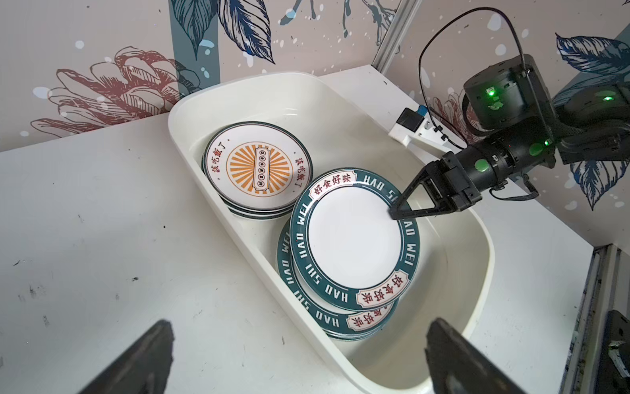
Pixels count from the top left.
Input: Check: point column 47, row 174 nearer than 20cm to camera? Answer yes or no.
Output: no
Input: Report the depth value at the lettered plate at pixel column 353, row 241.
Output: Its depth is about 37.5cm.
Input: Seen from the camera, which is farther off, point column 142, row 101 or point column 392, row 273?
Output: Point column 142, row 101 is the more distant one.
Input: Is the gap between the camera and point column 468, row 168 smaller than 72cm? Answer yes or no.
Output: yes
Input: By what amount is point column 150, row 150 deeper than point column 164, row 238?
Output: Looks like 6.9cm.
Input: Can you tell how far point column 26, row 219 is from the camera?
Output: About 31.4cm.
